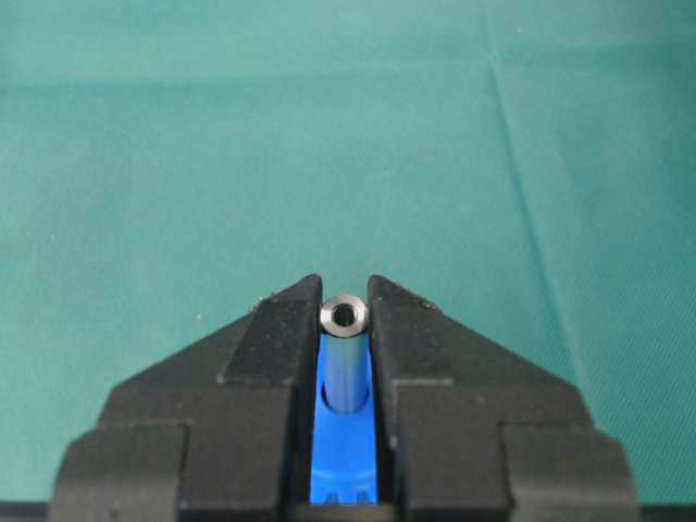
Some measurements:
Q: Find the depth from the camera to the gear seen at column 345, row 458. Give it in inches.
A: 7.7 inches.
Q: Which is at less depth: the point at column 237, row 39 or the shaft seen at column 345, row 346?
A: The shaft seen at column 345, row 346.
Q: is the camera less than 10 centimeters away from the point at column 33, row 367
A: Nope.
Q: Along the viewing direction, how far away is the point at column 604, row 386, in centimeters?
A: 25.3 centimeters.
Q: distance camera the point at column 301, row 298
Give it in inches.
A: 5.2 inches.
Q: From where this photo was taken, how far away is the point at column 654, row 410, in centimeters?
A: 25.0 centimeters.
